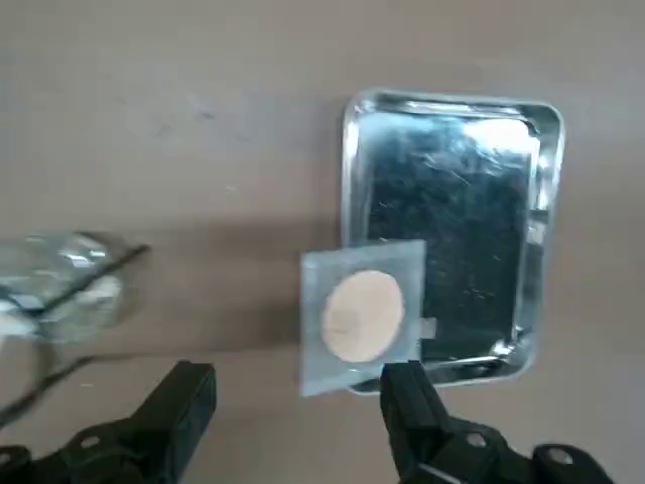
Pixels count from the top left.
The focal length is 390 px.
### What's the range from the camera to the tan disc @ (362, 314) (inches)?
13.2 inches

### For this photo, is pixel (623, 269) or the shiny metal tray @ (454, 202) closer to the camera?
the shiny metal tray @ (454, 202)

### Quick one: depth of pixel (412, 106) (inches)?
12.9 inches

### Can you measure the tan disc @ (362, 314) to the shiny metal tray @ (454, 202) (inches)?
5.3 inches

### For pixel (441, 334) and pixel (115, 107), whose distance to the camera is larger?
pixel (441, 334)

### Tell me the distance from the viewpoint to pixel (123, 288). In inches, please.
12.1 inches

### What distance separates pixel (612, 163) from the camera (inches)?
15.4 inches

